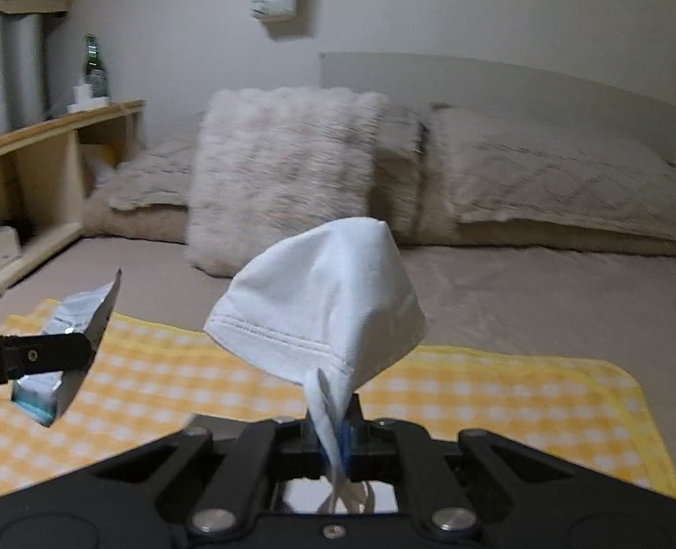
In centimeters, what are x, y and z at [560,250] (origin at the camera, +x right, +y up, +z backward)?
(49.6, 5.9, -81.8)

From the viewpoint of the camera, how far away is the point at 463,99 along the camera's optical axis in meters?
1.058

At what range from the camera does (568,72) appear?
96.6cm

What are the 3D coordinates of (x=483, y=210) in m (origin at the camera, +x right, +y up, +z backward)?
(0.296, 0.133, -0.795)

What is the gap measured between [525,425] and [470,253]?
478 mm

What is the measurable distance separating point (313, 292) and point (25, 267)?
2.956ft

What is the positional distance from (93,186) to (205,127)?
0.507 metres

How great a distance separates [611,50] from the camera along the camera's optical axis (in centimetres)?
90.4

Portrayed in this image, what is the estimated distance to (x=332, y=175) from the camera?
0.686 meters

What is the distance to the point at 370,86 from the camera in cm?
107.3

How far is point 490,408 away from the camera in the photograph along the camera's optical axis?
0.439 metres

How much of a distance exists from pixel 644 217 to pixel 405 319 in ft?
3.077

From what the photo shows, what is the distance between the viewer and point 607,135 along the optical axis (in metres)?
0.939

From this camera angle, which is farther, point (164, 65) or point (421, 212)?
point (164, 65)

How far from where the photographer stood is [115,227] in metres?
0.888

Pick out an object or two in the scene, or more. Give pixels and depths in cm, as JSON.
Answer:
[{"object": "face mask", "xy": [323, 305], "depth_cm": 13.1}]

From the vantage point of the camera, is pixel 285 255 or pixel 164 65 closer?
pixel 285 255

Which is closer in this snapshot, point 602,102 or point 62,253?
point 62,253
